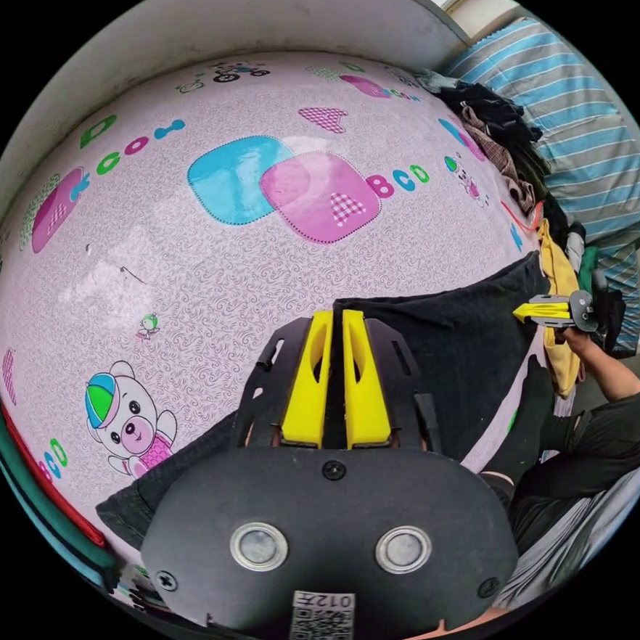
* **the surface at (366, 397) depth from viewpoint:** 74 millimetres
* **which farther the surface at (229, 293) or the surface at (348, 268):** the surface at (348, 268)
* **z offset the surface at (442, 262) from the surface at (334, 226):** 55 millimetres
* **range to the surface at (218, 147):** 228 millimetres
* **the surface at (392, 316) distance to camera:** 258 millimetres
